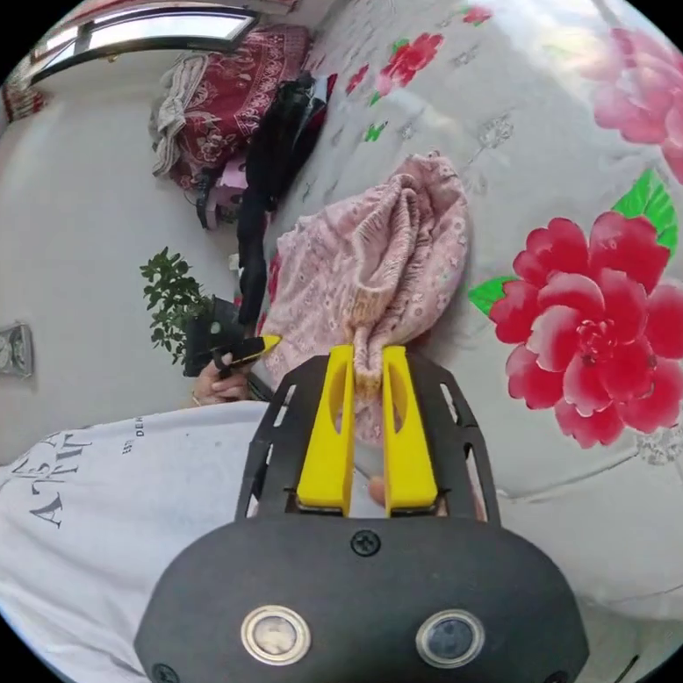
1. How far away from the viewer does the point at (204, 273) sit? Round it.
Roughly 1.33 m from the viewpoint.
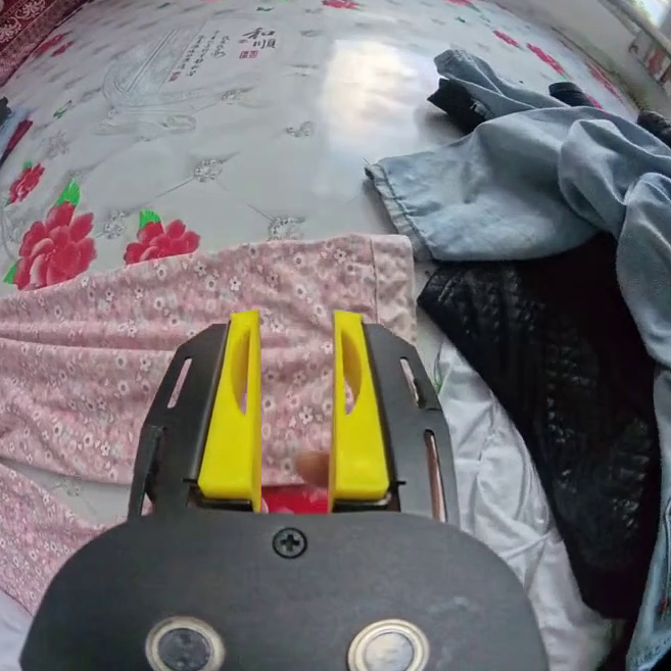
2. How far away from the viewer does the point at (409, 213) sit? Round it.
Roughly 0.29 m from the viewpoint.
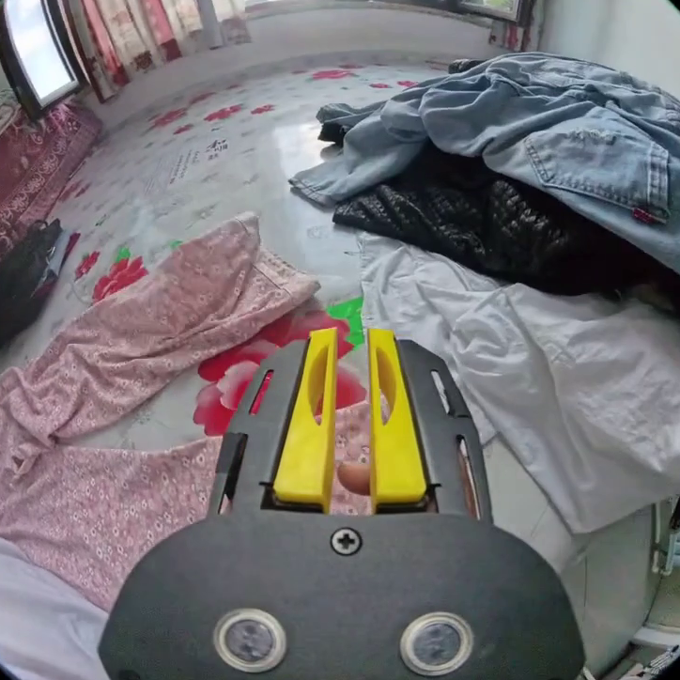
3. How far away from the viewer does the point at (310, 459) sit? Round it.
Roughly 0.07 m from the viewpoint.
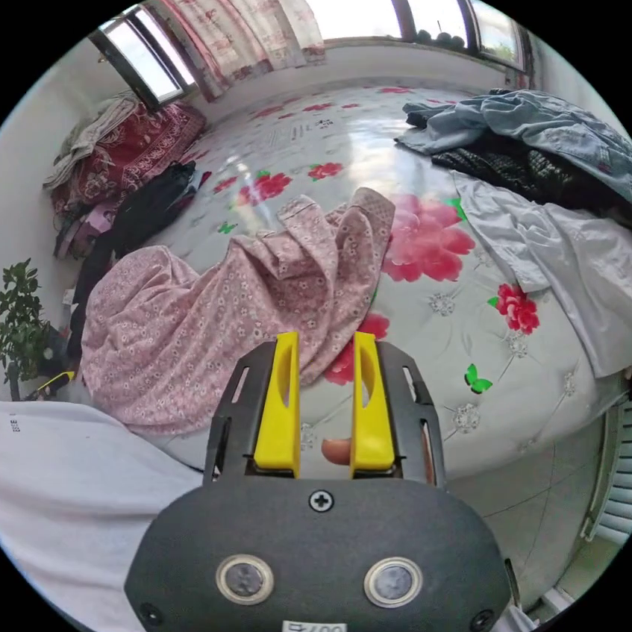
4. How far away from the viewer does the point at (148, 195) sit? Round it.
Roughly 0.53 m from the viewpoint.
